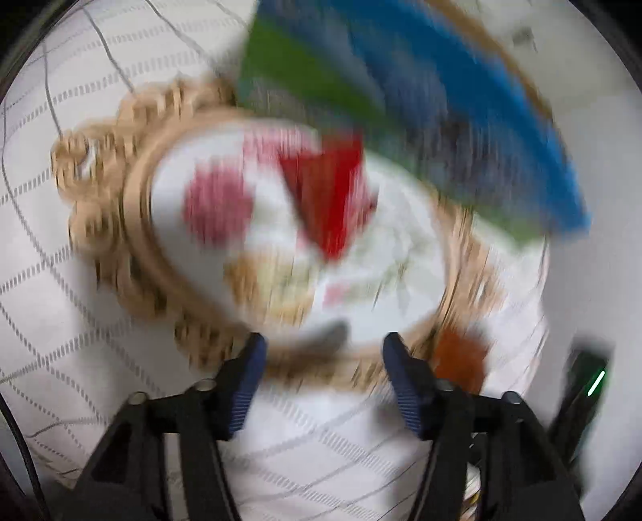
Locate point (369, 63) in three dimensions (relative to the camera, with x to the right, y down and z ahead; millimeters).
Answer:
(27, -117, 102)

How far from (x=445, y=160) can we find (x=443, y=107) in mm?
59

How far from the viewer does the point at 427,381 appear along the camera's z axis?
75 mm

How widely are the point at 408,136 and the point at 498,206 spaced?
137 mm

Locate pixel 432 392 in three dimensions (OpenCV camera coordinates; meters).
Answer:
(0.037, 0.040, 0.069)

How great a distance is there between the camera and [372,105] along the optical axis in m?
0.135

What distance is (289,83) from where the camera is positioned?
0.128 m

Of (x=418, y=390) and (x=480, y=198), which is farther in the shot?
(x=480, y=198)

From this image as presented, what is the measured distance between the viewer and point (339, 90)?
128mm

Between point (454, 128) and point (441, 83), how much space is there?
0.041 m

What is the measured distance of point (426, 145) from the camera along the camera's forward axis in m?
0.161

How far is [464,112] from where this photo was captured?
116mm

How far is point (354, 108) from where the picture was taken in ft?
0.466

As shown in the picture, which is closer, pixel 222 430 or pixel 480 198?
pixel 222 430

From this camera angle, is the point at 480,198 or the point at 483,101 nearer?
the point at 483,101

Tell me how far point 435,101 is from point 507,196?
13.6cm

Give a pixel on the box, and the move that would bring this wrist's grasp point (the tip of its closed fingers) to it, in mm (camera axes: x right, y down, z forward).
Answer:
[421,120], offset (69, -137, 6)

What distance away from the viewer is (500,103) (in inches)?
3.78
